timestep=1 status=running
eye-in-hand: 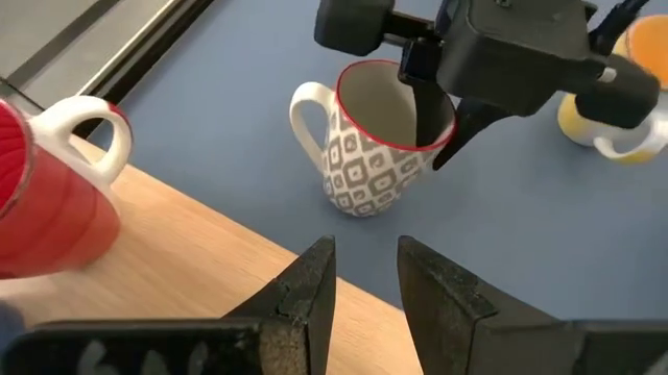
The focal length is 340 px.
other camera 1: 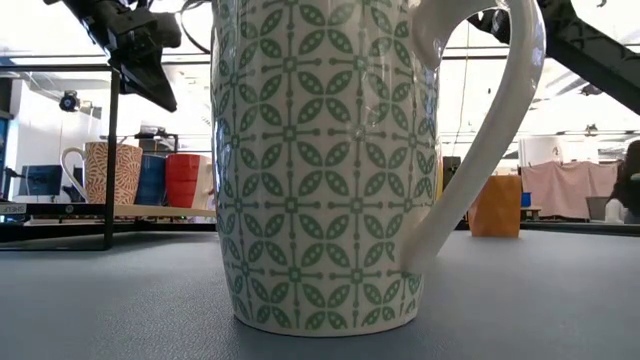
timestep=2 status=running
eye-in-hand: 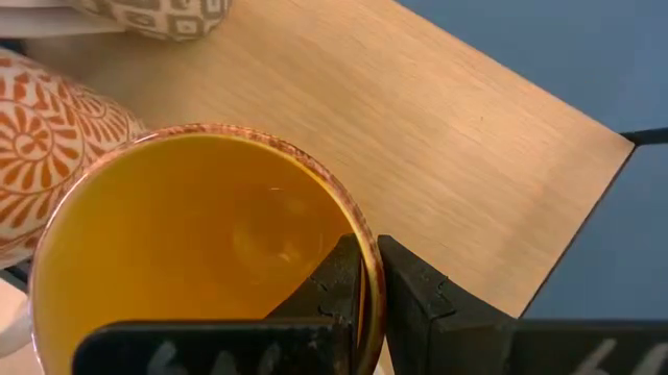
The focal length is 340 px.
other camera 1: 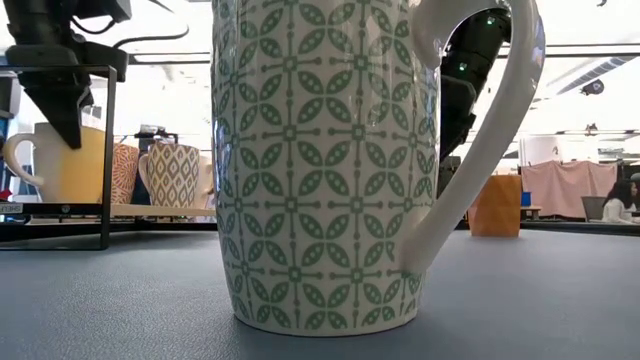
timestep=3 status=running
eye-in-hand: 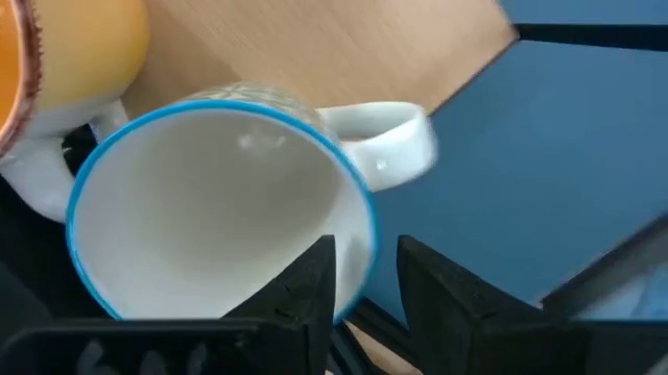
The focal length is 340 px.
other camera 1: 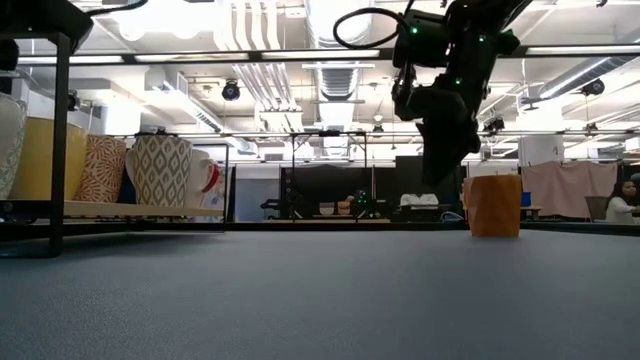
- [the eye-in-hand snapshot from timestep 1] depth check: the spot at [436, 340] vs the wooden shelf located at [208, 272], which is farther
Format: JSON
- {"value": "wooden shelf located at [208, 272]"}
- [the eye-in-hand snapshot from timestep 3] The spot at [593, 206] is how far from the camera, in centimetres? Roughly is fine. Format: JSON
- {"value_cm": 31}
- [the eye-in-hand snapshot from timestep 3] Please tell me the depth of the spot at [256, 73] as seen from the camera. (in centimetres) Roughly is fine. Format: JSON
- {"value_cm": 18}
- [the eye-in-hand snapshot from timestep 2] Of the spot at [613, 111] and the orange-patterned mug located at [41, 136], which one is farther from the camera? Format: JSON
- {"value": "spot at [613, 111]"}
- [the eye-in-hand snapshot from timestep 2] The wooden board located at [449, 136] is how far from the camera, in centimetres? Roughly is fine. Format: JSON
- {"value_cm": 18}
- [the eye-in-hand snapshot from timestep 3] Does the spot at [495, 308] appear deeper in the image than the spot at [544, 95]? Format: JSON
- {"value": false}
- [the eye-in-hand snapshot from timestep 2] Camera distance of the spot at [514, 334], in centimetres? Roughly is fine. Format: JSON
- {"value_cm": 4}
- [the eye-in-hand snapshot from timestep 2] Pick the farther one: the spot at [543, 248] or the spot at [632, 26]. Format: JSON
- {"value": "spot at [632, 26]"}
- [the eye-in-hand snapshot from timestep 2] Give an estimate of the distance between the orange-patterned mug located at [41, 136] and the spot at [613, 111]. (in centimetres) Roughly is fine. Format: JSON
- {"value_cm": 30}
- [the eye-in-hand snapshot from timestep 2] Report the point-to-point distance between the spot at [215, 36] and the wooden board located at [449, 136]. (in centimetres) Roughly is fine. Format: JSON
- {"value_cm": 14}
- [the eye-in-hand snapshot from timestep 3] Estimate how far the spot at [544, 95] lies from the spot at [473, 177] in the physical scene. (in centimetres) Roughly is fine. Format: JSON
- {"value_cm": 8}
